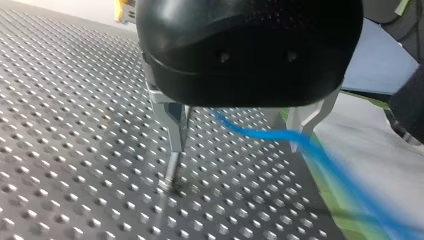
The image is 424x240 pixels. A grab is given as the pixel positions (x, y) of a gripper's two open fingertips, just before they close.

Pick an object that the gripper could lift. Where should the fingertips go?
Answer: [[330, 186], [354, 180]]

